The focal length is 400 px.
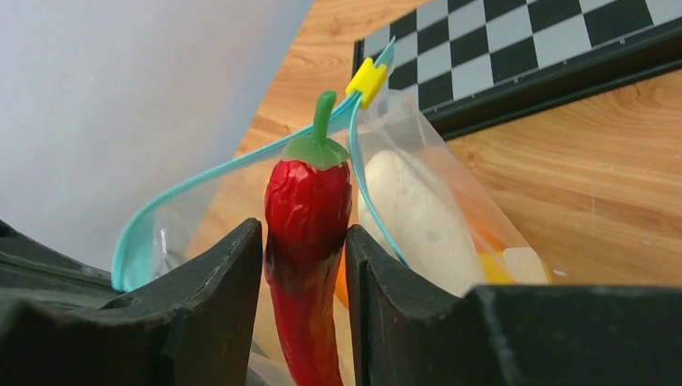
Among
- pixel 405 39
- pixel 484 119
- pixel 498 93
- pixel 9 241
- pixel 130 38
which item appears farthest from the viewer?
pixel 130 38

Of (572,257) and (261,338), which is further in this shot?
(261,338)

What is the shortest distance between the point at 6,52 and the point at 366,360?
0.628 meters

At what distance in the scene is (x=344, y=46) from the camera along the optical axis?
1.867 feet

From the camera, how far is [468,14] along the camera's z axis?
384 mm

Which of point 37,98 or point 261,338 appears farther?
point 37,98

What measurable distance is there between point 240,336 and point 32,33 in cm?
59.1

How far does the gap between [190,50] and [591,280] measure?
611 millimetres

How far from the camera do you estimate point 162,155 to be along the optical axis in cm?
63.9

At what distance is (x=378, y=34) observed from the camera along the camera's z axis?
464mm

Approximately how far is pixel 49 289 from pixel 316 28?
596 mm

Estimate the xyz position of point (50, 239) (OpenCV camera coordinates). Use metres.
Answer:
(-0.435, 0.070, 0.568)

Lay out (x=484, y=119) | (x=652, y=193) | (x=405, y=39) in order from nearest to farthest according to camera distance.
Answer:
(x=652, y=193), (x=484, y=119), (x=405, y=39)

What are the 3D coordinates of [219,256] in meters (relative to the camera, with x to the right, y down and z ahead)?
(-0.032, 0.017, 0.103)

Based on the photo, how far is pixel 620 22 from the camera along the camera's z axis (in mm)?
288

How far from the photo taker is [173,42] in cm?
60.3

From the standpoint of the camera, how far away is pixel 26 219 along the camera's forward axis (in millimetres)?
542

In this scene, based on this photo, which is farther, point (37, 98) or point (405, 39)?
point (37, 98)

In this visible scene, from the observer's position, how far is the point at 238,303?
109 millimetres

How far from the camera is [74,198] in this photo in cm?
57.5

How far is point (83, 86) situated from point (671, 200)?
0.663 meters

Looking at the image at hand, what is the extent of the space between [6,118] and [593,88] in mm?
667

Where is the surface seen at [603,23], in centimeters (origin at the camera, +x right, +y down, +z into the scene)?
(19.1, -12.4, 29.5)
